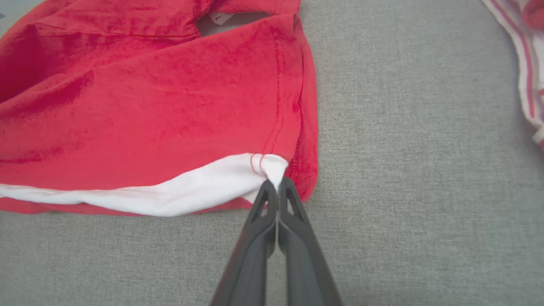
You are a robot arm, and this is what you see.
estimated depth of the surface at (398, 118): 14 centimetres
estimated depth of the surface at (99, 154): 18 centimetres
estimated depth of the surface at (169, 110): 17 centimetres
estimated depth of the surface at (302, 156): 14 centimetres
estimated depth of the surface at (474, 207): 12 centimetres
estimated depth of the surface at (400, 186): 13 centimetres
